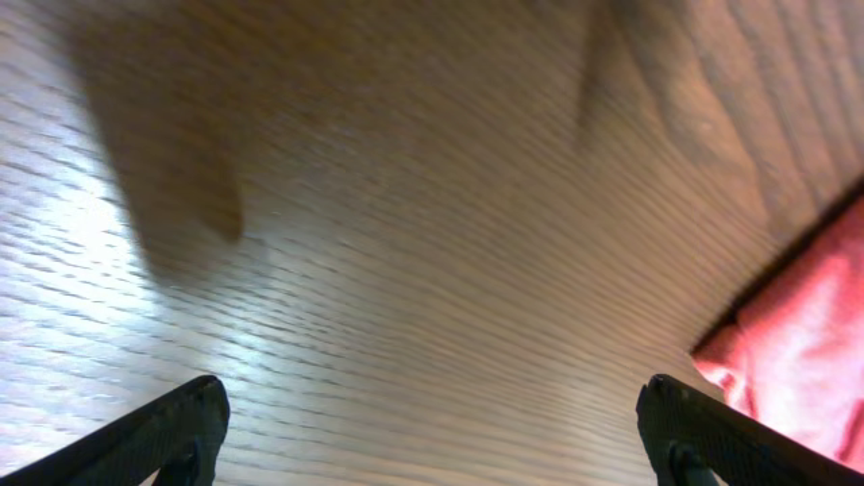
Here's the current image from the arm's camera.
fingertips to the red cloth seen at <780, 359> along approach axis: 9.1 cm
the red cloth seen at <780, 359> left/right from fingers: right: 16.5 cm
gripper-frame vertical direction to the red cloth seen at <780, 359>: down
